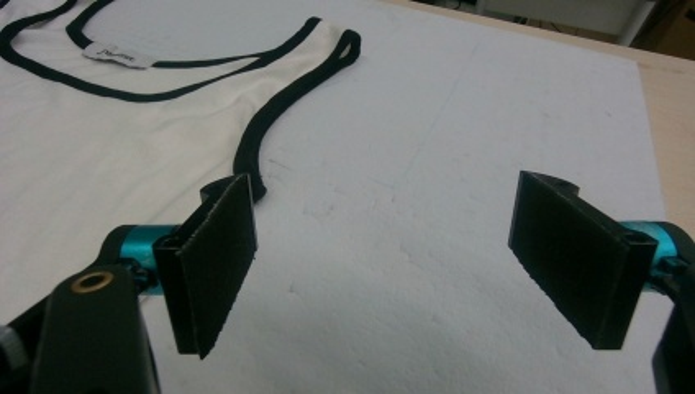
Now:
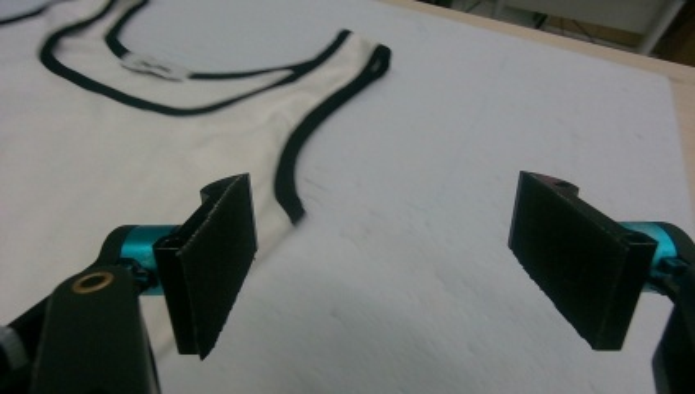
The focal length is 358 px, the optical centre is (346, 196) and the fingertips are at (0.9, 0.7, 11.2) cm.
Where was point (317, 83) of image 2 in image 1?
[285, 68]
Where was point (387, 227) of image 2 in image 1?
[352, 203]
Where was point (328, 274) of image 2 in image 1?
[289, 251]
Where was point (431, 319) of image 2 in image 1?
[396, 291]
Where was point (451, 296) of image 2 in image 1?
[417, 268]
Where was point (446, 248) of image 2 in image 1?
[413, 222]
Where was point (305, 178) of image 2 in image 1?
[269, 158]
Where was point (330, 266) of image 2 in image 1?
[291, 243]
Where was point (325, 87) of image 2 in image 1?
[292, 73]
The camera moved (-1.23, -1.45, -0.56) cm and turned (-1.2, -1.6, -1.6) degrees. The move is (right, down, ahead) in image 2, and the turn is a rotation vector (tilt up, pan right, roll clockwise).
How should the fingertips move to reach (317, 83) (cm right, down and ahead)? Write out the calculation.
In image 1: (285, 68)
Lens distortion: small
Corrected for the turn = (285, 68) rotated by (1.2, 1.6, 1.6) degrees = (299, 59)
Shift in y = 59 - 83 = -24 px
Pixels from centre = 59 - 196 = -137 px
Depth = (focal length * move down - pixels from centre * move ahead) / shift = (358 * (-1.45) - (-137) * (-0.56)) / (-24) = (-519.1 - 76.72) / (-24) = -595.82 / (-24) = 24.8 cm
Right of the camera = (x - centre x) * depth / focal length = (317 - 346) * 24.8 / 358 = -2.0 cm
Down from the camera = (y - centre y) * depth / focal length = (83 - 196) * 24.8 / 358 = -7.8 cm
Offset = (right, down, depth) - fingertips = (-2.0, -7.8, 24.8) - (0.9, 0.7, 11.2) = (-2.9, -8.5, 13.6) cm
Is that point where the fingertips would close? no
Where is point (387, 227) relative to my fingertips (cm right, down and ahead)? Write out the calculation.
In image 1: (352, 203)
Lens distortion: small
Corrected for the turn = (352, 203) rotated by (1.2, 1.6, 1.6) degrees = (362, 196)
Shift in y = 196 - 227 = -31 px
Pixels from centre = 196 - 196 = 0 px
Depth = (focal length * move down - pixels from centre * move ahead) / shift = (358 * (-1.45) - 0 * (-0.56)) / (-31) = (-519.1 - 0) / (-31) = -519.1 / (-31) = 16.7 cm
Right of the camera = (x - centre x) * depth / focal length = (387 - 346) * 16.7 / 358 = 1.9 cm
Down from the camera = (y - centre y) * depth / focal length = (227 - 196) * 16.7 / 358 = 1.4 cm
Offset = (right, down, depth) - fingertips = (1.9, 1.4, 16.7) - (0.9, 0.7, 11.2) = (1.0, 0.7, 5.5) cm
Is that point where the fingertips would close? no
